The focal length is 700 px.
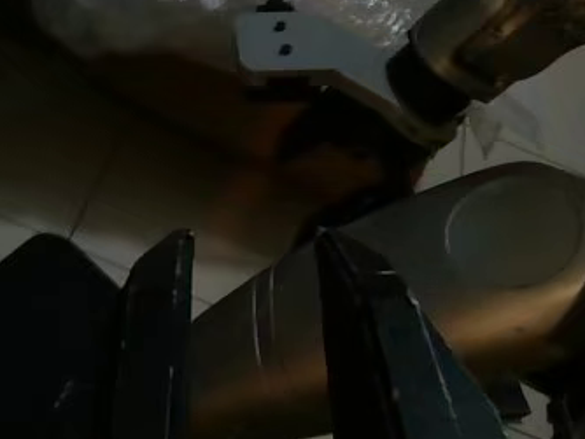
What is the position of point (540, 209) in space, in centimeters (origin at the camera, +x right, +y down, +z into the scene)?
(10.1, -0.5, 30.4)

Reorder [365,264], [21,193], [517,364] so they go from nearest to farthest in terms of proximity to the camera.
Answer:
1. [365,264]
2. [517,364]
3. [21,193]

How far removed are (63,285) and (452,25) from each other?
637mm

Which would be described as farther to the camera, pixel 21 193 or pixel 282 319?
pixel 21 193

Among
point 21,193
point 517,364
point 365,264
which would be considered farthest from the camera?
point 21,193

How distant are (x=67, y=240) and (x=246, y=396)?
60.7 centimetres

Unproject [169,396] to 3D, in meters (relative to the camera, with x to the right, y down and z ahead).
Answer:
(-0.013, 0.018, 0.072)

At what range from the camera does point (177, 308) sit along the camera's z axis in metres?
0.081

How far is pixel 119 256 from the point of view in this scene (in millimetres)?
912

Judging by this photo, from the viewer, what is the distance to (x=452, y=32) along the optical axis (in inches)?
14.68

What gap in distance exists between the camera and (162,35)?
29.47 inches

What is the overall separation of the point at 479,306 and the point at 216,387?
132mm

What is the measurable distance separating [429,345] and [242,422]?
277 millimetres

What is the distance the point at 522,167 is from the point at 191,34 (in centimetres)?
51.0

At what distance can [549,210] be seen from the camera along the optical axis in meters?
0.302

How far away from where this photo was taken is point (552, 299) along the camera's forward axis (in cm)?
28.8

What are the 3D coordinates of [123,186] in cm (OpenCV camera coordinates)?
(-23.7, -4.6, 96.4)

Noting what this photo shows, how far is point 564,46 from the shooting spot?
1.171 ft

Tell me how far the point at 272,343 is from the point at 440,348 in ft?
0.840

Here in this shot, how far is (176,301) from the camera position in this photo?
81 mm

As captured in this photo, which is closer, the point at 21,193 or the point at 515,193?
the point at 515,193

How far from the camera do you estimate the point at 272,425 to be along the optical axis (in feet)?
1.128

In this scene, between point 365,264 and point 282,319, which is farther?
point 282,319
